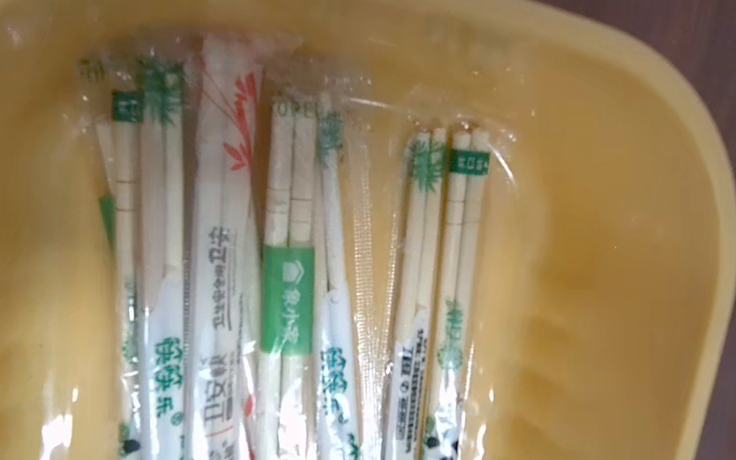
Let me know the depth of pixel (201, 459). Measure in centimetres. About 16.6 centimetres from the camera.
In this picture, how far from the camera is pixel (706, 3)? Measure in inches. Close to 7.3 inches.
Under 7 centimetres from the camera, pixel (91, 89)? No
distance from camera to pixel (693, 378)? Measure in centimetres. 15.2 centimetres from the camera.
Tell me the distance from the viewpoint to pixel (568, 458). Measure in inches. It's about 7.2 inches away.
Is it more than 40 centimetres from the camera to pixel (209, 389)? No
